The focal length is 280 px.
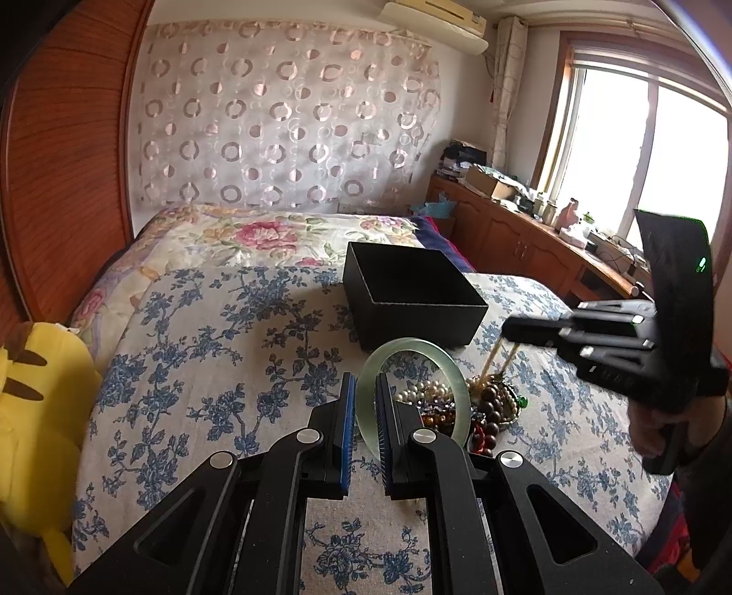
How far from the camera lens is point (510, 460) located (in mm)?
63

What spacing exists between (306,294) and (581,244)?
1.553 meters

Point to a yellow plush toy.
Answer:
(32, 403)

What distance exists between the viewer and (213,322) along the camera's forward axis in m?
0.260

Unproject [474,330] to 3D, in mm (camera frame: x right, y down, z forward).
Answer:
(117, 20, 287)

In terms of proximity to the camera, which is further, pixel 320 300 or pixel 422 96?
pixel 422 96

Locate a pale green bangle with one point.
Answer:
[412, 343]

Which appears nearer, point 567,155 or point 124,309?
point 124,309

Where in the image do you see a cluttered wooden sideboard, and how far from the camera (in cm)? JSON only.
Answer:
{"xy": [526, 238], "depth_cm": 139.4}

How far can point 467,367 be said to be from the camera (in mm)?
277

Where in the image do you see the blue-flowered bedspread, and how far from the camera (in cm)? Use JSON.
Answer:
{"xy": [206, 366], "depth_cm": 21.6}

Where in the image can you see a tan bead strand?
(492, 360)

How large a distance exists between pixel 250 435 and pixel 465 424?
0.146 meters

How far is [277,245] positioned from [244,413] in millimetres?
956

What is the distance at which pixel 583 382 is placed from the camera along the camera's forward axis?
0.932ft

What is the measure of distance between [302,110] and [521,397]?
2.088 meters

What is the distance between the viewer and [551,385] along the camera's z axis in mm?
273

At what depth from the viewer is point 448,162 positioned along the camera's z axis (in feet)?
6.629

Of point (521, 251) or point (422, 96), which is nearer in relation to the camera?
point (521, 251)

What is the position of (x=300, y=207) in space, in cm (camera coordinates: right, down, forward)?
(-50.3, -80.1, 202.1)

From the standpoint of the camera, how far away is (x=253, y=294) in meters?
0.310

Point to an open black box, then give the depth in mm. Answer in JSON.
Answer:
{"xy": [412, 316], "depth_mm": 254}

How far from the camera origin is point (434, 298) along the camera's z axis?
0.365 m
